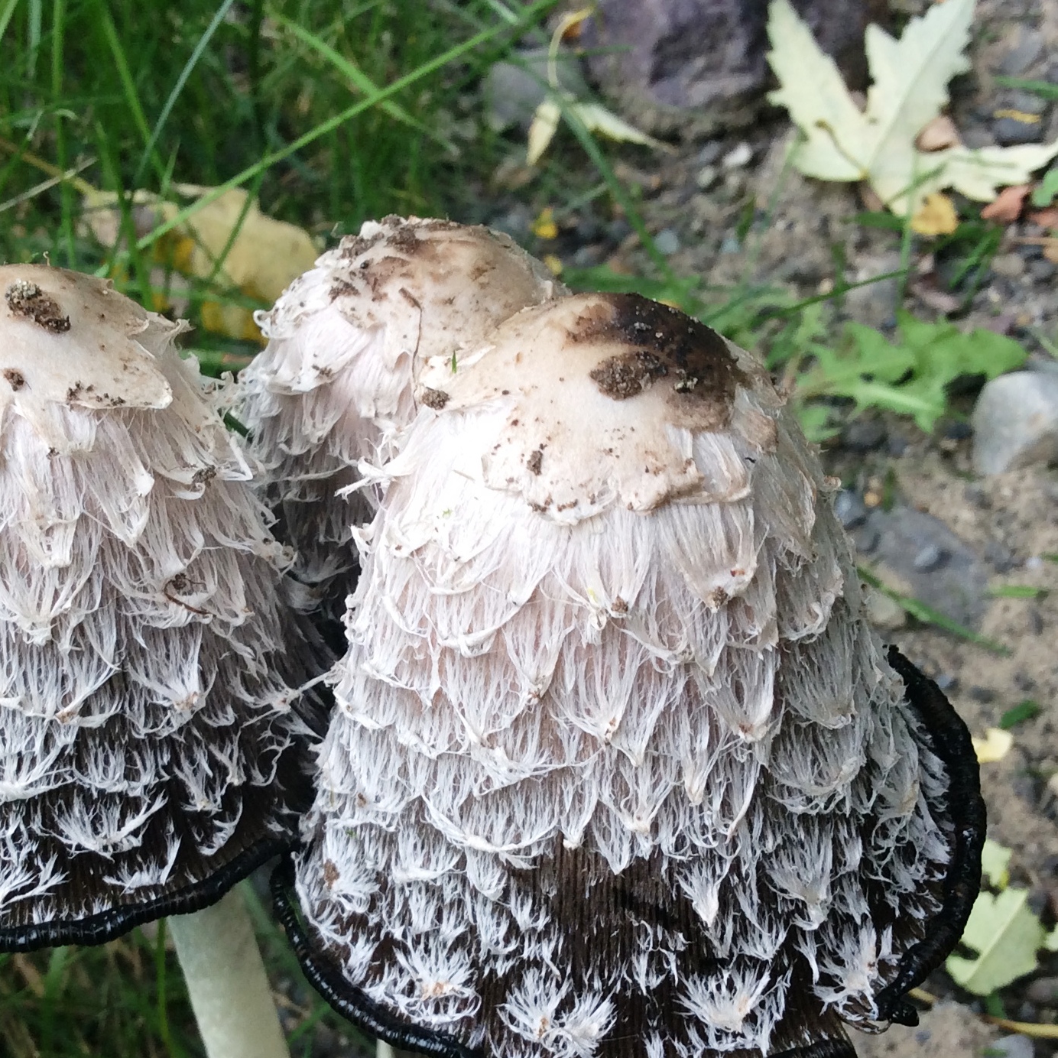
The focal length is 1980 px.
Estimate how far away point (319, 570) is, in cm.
22.0
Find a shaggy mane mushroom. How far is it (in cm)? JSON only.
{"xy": [53, 687], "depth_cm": 19.5}
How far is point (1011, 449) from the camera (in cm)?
36.8
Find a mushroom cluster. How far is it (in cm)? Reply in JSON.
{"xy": [474, 749], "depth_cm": 18.9}
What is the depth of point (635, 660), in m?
0.183
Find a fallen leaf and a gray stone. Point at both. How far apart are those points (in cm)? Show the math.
Fallen leaf: pixel (215, 248), depth ≈ 35.8 cm
Gray stone: pixel (935, 579), depth ≈ 36.2 cm
Offset across the image ≈ 14.4 cm
Depth offset = 36.2 - 35.8 = 0.4 cm
Total distance = √(offset across the image² + depth offset²) = √(14.4² + 0.4²) = 14.4 cm
